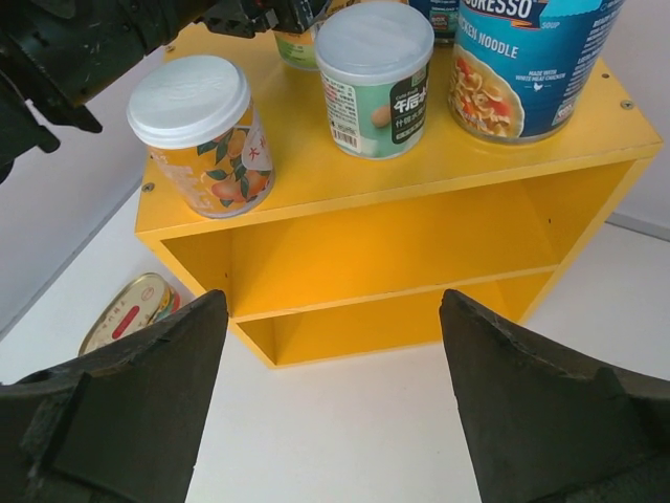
Prompt: Starting at the middle of the photo, does the path to the blue can @ [443, 26] head towards or away from the right border?
Response: Towards.

Prompt: Facing the same way as the lens, would the Progresso can @ [525, 52] be off to your right or left?
Response: Right.

Prompt: Rebuilding this photo as paper cutout layers, should the blue can @ [443, 26] be placed behind the Progresso can @ [525, 52]?
Response: Yes.

Prompt: Suppose a toy car drives from the Progresso can @ [525, 52] straight to the photo's left side. Does it have to cross the middle of the photo?
Response: Yes.

Prompt: In a vertically flipped version of this photo, is the blue can @ [443, 26] on the left or right?
Response: Right.

